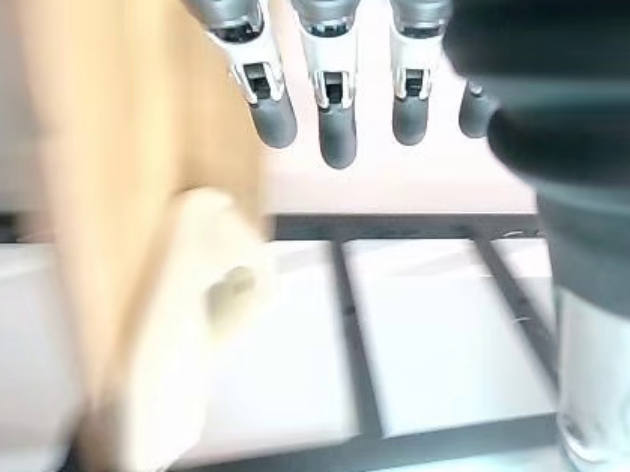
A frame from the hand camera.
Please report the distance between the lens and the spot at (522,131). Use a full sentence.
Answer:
Judging by eye, the spot at (522,131) is 2.4 inches from the camera.
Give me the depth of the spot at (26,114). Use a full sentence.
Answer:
Along the camera's viewing axis, the spot at (26,114) is 6.0 inches out.
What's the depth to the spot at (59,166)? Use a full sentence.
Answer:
Seen from the camera, the spot at (59,166) lies at a depth of 6.4 inches.
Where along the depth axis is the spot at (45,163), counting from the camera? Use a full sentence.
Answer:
The distance from the camera to the spot at (45,163) is 6.3 inches.
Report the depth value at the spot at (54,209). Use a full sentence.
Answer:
The distance between the lens and the spot at (54,209) is 6.8 inches.
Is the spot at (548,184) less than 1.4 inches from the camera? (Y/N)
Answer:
N
